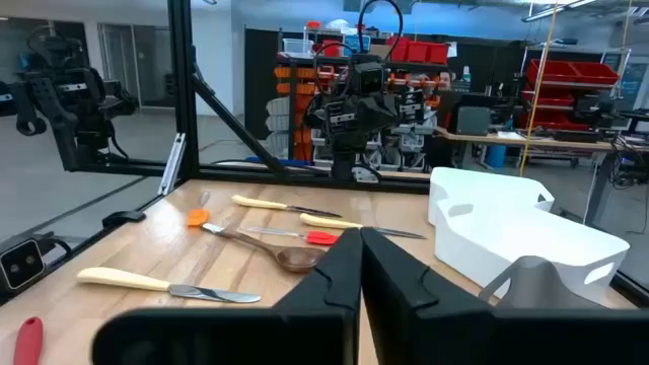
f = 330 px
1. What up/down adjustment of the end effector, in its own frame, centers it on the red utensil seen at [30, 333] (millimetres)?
The up/down offset of the red utensil seen at [30, 333] from the tool axis, in the end effector's frame, is 172 millimetres down.
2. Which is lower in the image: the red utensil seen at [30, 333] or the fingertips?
In the image, the red utensil seen at [30, 333] appears lower than the fingertips.
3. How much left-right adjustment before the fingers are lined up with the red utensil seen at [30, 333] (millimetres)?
276 millimetres left or so.
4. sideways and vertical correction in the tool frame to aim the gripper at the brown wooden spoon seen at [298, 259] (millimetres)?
To center the brown wooden spoon seen at [298, 259] on the tool axis, the gripper moves 47 millimetres left and 186 millimetres down.
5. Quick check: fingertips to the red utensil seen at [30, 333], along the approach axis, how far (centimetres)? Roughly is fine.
The red utensil seen at [30, 333] is 13 centimetres ahead.
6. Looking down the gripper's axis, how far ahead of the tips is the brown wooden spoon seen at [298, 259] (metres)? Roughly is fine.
0.27 metres.
